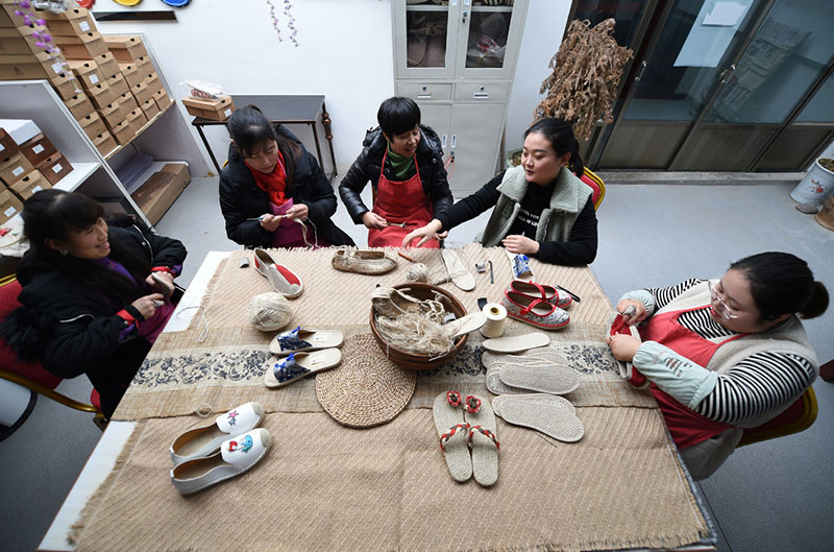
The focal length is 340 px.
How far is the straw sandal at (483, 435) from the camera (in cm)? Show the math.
Opposite edges: (476, 394), (490, 487)
True span across the line of sight: about 25.9 cm
Apparent span = sqrt((490 - 476)^2 + (487 - 394)^2) = 94 px
Distance = focal length * true span / apparent span = 340 * 25.9 / 94 = 93.7 cm
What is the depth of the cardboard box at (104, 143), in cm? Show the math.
Opposite edges: (98, 134), (111, 153)
True span across the line of sight: about 18.0 cm
Apparent span = sqrt((111 - 98)^2 + (153 - 134)^2) = 23 px
Distance = focal length * true span / apparent span = 340 * 18.0 / 23 = 266.1 cm
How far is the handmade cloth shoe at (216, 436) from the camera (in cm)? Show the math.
Opposite edges: (170, 457), (264, 411)
True span across the line of sight: about 29.3 cm
Apparent span = sqrt((264 - 170)^2 + (457 - 411)^2) = 105 px
Distance = focal length * true span / apparent span = 340 * 29.3 / 105 = 94.9 cm
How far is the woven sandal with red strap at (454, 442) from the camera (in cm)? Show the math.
Opposite edges: (444, 391), (461, 483)
True span across the line of sight: about 25.9 cm
Apparent span = sqrt((461 - 444)^2 + (483 - 391)^2) = 94 px
Distance = focal length * true span / apparent span = 340 * 25.9 / 94 = 93.7 cm
